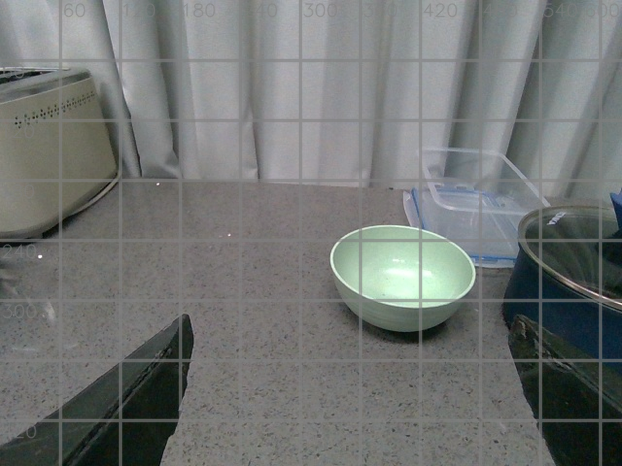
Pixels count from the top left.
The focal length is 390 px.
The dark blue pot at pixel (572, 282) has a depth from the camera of 29 cm.
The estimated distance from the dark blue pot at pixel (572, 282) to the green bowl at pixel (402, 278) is 17 cm.
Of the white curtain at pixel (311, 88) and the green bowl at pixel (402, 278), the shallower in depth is the green bowl.
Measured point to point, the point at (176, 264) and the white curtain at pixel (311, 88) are 33 cm apart.
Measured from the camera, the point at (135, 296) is 42 cm away.
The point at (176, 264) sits 47 cm from the camera.
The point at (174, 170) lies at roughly 70 cm from the camera.
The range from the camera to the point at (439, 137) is 63 cm.
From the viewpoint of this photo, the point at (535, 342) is 9 cm away.
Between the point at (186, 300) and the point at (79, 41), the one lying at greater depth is the point at (79, 41).
